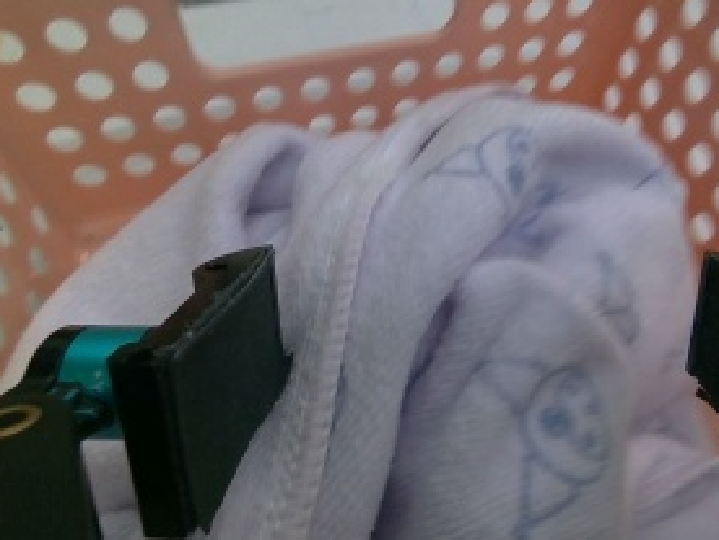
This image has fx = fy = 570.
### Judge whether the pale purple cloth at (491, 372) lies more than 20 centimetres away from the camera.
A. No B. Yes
A

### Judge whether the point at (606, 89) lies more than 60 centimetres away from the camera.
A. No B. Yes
A

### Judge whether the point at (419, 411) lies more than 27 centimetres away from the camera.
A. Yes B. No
B

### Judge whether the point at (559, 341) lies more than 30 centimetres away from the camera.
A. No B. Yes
A

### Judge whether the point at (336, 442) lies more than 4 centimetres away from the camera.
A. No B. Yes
B

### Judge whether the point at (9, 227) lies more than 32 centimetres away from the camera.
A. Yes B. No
B

